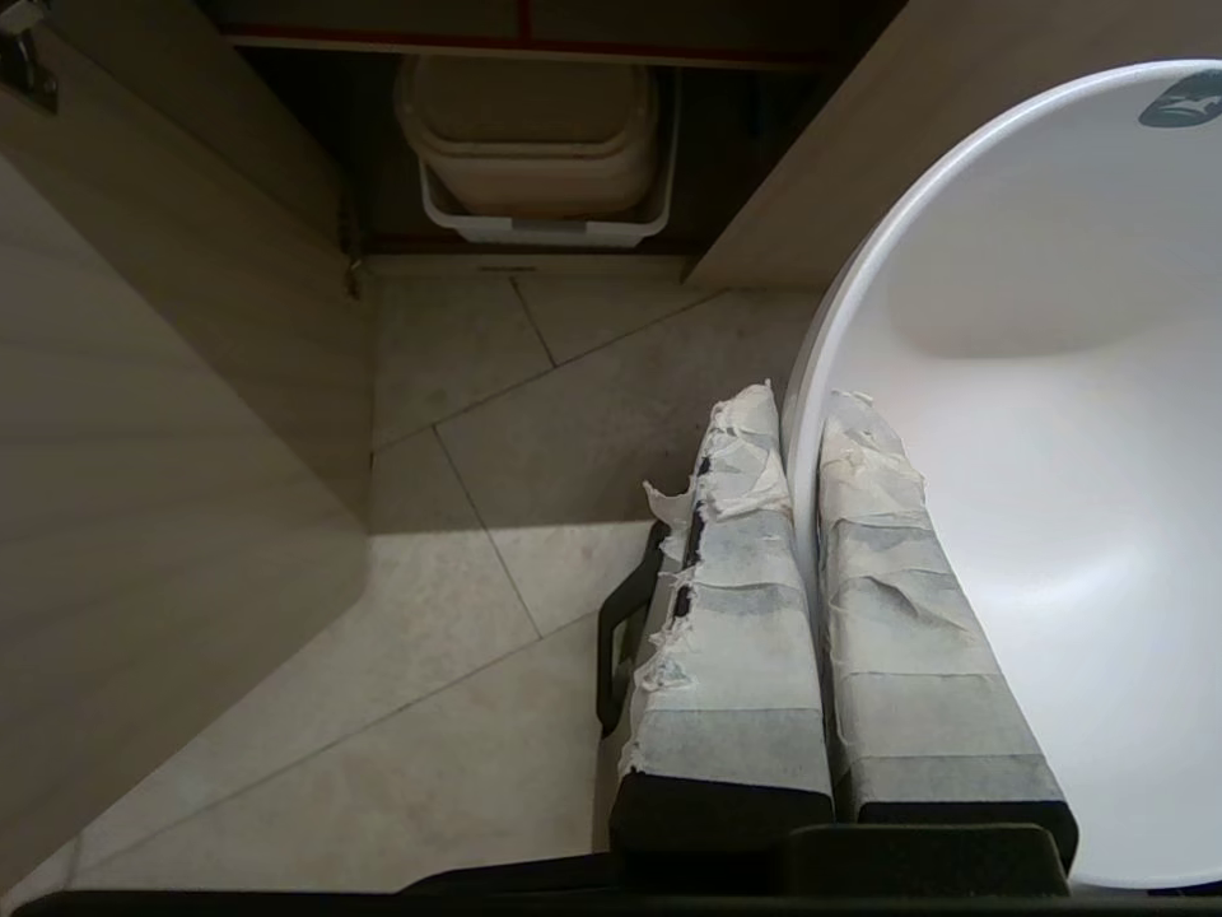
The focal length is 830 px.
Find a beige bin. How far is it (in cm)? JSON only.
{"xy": [531, 131], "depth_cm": 75.6}
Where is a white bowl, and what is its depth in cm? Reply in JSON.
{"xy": [1176, 329], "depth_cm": 16.4}
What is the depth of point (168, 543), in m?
0.528
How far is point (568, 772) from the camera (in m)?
1.173
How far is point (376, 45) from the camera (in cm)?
63.1
